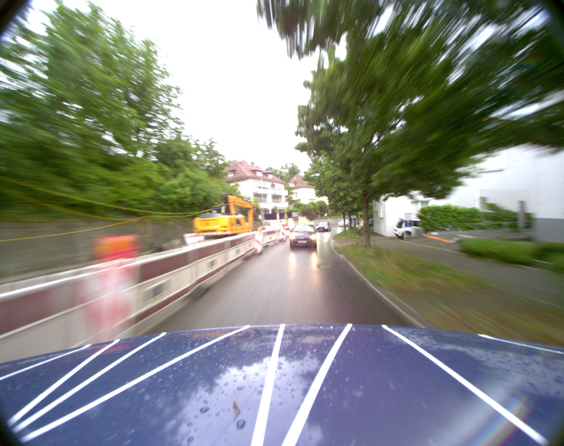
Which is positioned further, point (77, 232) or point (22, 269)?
point (77, 232)

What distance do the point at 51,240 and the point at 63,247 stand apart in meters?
0.50

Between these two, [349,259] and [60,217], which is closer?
[349,259]

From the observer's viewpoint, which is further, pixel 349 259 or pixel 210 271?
pixel 349 259

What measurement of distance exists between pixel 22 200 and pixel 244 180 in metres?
30.5

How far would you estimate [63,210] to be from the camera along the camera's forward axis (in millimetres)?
9150

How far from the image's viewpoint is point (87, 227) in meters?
9.74

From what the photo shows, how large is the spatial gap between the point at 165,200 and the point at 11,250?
27.3 feet

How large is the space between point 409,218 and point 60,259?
58.6 ft

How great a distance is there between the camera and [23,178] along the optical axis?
24.5ft

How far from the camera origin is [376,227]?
21.9 metres

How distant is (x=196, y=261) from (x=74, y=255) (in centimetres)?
872

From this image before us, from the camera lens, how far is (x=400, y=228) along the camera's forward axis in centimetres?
1346

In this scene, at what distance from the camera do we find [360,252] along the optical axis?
8.77 metres

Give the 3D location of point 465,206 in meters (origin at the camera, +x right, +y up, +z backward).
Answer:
(12.64, 1.30, -13.70)

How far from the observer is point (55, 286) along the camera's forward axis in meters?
6.81

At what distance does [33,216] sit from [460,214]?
68.8ft

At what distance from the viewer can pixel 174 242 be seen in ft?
44.5

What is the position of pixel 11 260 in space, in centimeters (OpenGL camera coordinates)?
(-967, -127, -706)

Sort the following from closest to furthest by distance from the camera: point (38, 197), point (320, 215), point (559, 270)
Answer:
point (559, 270) < point (38, 197) < point (320, 215)

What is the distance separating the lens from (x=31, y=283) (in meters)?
7.15

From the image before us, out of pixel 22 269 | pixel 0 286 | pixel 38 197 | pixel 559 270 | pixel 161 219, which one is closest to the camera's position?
pixel 559 270

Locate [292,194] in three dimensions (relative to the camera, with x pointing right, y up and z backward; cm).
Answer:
(275, 879, -5710)
